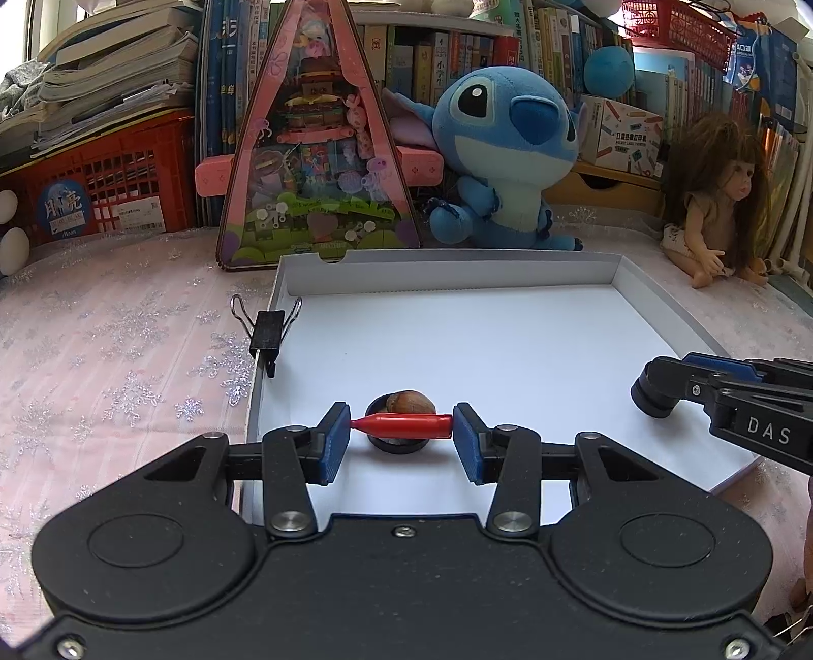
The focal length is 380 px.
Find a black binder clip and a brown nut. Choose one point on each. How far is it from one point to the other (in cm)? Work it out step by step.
Black binder clip: at (267, 330), depth ≈ 18.7 cm
Brown nut: at (410, 401), depth ≈ 17.7 cm
Offset in the image plane ≈ 8.1 cm
Depth offset = 18.7 - 17.7 = 1.0 cm
Distance = √(offset in the image plane² + depth offset²) = √(8.1² + 1.0²) = 8.2 cm
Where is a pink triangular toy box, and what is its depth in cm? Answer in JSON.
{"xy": [315, 153], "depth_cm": 28.8}
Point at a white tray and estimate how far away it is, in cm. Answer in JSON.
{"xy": [447, 269], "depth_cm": 28.9}
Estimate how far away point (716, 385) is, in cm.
13.3
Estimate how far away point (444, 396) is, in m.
0.207
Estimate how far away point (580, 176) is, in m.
0.427
